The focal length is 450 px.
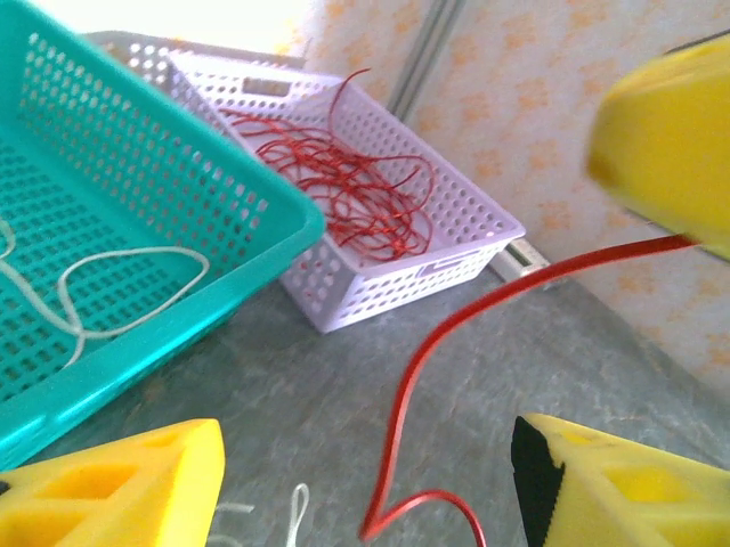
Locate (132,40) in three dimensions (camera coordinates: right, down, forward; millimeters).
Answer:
(-242, -250, 474)

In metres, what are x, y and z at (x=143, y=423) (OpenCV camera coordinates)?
(-0.127, 0.087, 0.261)

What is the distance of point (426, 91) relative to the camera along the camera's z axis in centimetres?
79.2

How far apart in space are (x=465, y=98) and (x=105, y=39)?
0.528 metres

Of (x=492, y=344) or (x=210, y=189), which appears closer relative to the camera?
(x=210, y=189)

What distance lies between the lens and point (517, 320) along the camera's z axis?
497 millimetres

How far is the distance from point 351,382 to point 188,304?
17.2 centimetres

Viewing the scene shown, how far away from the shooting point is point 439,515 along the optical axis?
0.956 feet

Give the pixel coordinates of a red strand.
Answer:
[396, 421]

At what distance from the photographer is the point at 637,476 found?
70 mm

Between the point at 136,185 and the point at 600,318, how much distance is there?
21.75 inches

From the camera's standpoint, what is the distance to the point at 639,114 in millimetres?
73

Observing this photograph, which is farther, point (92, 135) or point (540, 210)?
point (540, 210)

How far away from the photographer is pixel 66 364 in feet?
0.864

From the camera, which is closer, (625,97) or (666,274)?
(625,97)

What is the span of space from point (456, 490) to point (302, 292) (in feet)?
0.610

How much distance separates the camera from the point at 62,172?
37.7cm

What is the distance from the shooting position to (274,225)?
1.015ft
